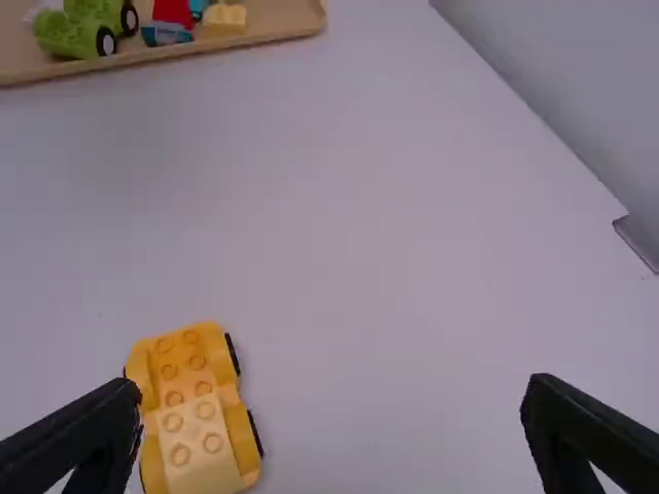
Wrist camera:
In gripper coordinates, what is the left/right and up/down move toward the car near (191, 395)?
8 centimeters to the left and 9 centimeters down
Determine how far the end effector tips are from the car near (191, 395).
~15 centimeters
